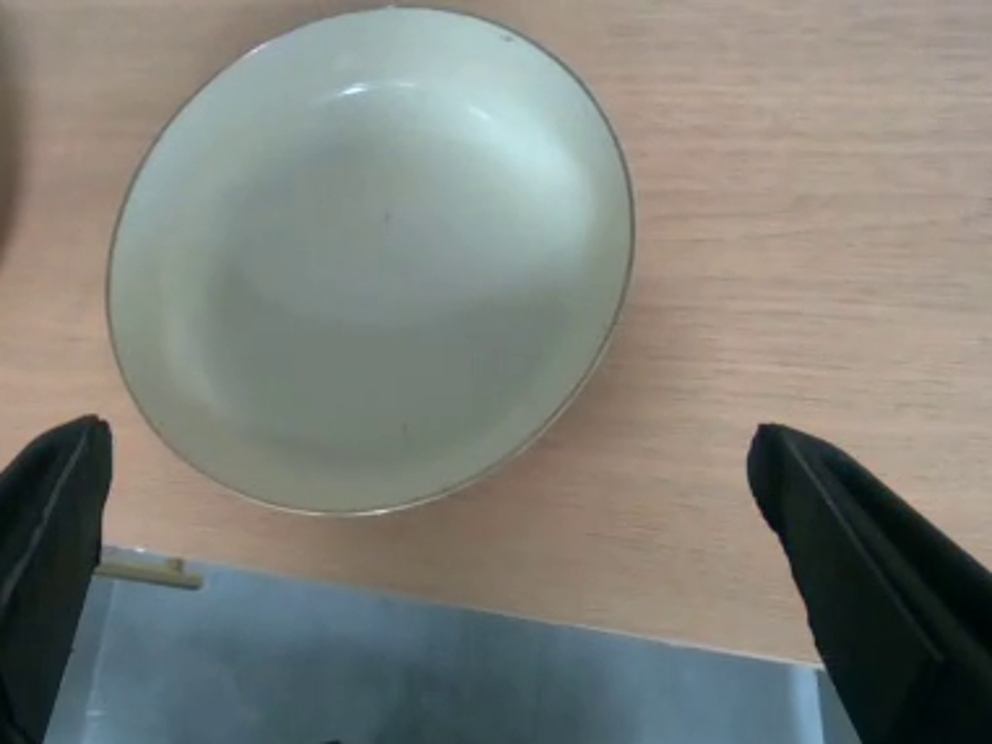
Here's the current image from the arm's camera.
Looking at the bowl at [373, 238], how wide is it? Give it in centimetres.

About 15.8 centimeters.

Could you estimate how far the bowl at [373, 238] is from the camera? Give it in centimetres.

About 27.5 centimeters.

